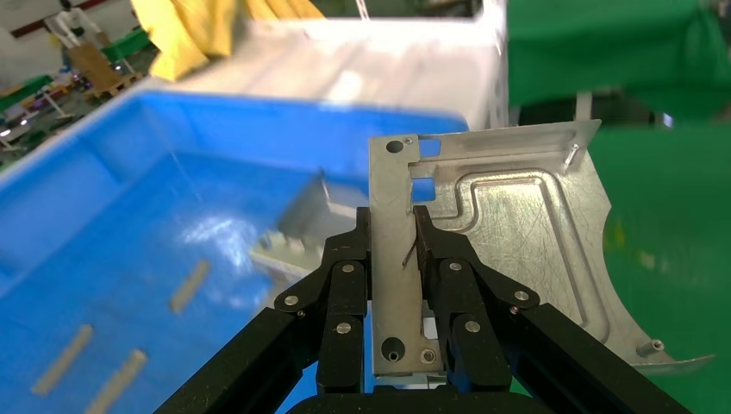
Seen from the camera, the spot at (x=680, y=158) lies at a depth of 59.4 centimetres.
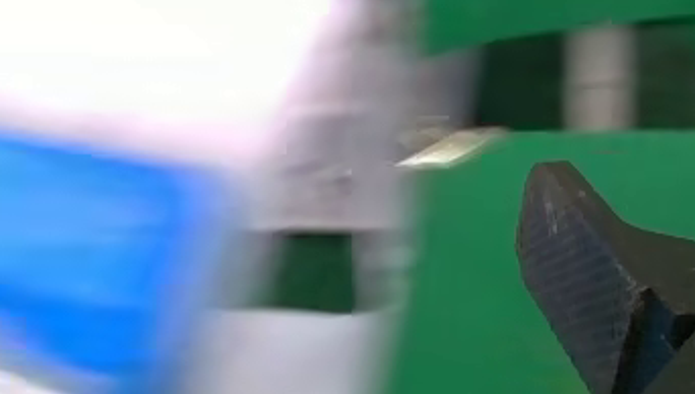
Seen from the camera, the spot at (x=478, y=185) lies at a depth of 79.2 centimetres.
